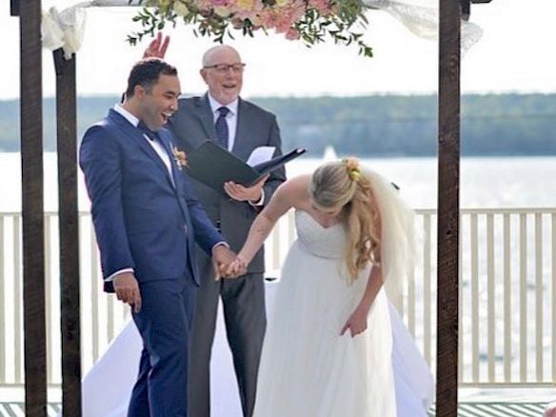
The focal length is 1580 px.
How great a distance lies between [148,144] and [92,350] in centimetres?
275

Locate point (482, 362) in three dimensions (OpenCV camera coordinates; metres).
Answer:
(1.62, 1.22, 12.59)

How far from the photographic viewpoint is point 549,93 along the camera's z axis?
35.0 metres

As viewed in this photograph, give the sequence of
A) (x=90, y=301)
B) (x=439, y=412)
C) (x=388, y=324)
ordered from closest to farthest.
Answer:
1. (x=439, y=412)
2. (x=388, y=324)
3. (x=90, y=301)

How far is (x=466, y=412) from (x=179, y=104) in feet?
7.64

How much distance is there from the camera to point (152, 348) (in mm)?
5796

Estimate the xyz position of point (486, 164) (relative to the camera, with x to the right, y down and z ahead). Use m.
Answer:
(5.50, -1.17, 41.89)

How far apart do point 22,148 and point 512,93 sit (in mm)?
30446

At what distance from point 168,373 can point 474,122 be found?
113 ft

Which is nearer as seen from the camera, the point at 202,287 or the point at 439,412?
the point at 439,412

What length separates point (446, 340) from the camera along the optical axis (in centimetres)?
510

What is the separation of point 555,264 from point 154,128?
3157 millimetres

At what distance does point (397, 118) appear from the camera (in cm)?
3623

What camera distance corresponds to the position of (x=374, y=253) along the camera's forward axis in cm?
574

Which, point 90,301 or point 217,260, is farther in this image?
point 90,301

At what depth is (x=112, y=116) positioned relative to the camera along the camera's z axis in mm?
5843

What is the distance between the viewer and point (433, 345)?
1050 cm

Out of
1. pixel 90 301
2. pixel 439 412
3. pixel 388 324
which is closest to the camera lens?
pixel 439 412

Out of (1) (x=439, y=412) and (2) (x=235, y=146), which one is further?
(2) (x=235, y=146)

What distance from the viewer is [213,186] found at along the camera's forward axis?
6.27 m

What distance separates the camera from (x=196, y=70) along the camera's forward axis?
6810 mm

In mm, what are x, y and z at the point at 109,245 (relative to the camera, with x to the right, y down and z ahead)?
(-608, 133, 5699)

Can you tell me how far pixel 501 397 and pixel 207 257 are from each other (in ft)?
8.29
